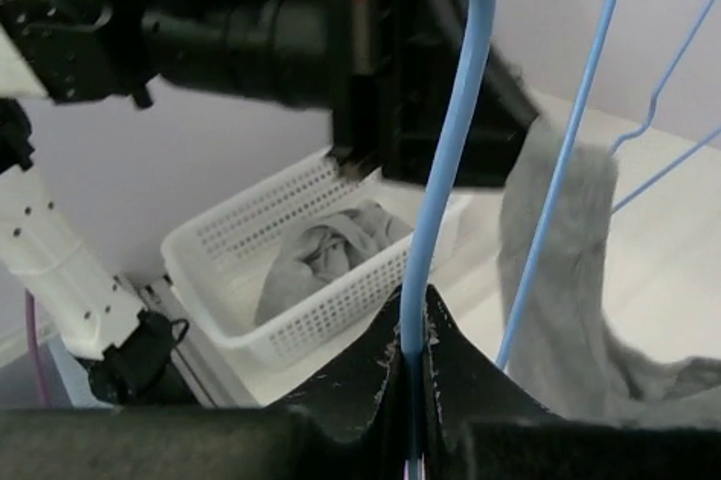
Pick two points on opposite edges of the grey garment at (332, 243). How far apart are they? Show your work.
True size ≈ 18.8 cm
Opposite edges: (262, 288), (386, 210)
Apparent size = √((386 − 262)² + (288 − 210)²) = 146 px
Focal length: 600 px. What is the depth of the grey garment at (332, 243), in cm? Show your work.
Depth = focal length × true size / apparent size = 600 × 18.8 / 146 = 77.3 cm
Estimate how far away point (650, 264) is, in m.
0.723
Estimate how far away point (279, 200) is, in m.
0.846
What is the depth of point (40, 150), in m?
0.767
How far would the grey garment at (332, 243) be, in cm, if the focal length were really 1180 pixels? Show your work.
Depth = focal length × true size / apparent size = 1180 × 18.8 / 146 = 151.9 cm
